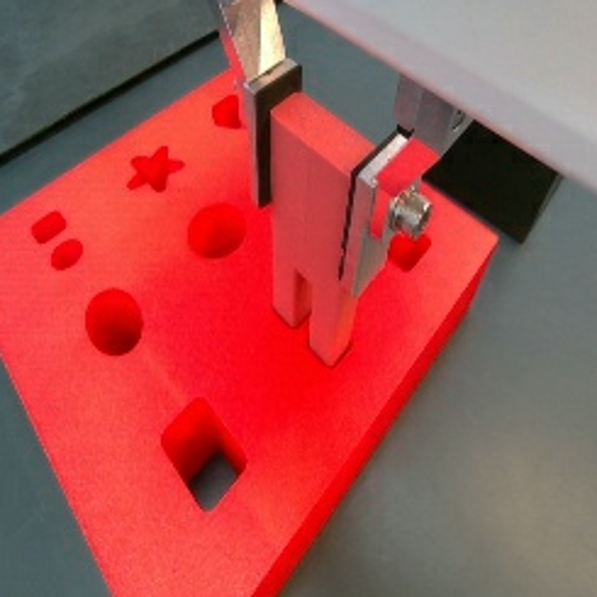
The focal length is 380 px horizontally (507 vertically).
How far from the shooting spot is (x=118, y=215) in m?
0.231

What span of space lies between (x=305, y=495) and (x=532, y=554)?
121 millimetres

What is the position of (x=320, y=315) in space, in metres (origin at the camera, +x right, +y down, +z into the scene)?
(0.009, 0.005, 0.161)

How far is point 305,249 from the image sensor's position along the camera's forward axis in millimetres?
148

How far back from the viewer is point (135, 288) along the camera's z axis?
203 millimetres

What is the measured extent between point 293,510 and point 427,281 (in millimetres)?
114

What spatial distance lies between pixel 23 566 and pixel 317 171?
203 millimetres

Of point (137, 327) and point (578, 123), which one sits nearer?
point (578, 123)

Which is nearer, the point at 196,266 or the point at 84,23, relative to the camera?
the point at 196,266

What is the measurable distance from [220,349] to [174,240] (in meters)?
0.066

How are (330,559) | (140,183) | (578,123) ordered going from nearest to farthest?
1. (578,123)
2. (330,559)
3. (140,183)

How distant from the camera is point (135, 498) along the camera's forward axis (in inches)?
5.97

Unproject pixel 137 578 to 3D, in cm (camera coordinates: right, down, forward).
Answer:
(-6.0, 7.8, 13.8)

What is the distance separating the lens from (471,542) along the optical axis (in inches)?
7.43

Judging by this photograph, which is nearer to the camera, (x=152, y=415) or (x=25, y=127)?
(x=152, y=415)

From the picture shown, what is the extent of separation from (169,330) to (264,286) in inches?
2.03

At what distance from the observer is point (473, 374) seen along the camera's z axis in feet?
0.767

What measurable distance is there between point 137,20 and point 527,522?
0.459 m

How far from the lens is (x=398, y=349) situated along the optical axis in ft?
0.608

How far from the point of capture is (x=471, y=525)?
0.192m

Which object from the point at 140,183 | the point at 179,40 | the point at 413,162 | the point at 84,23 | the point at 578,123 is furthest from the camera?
the point at 179,40

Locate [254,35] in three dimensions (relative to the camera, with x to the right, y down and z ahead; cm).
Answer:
(-1.4, -6.3, 12.1)

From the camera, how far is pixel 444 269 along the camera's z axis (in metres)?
0.209
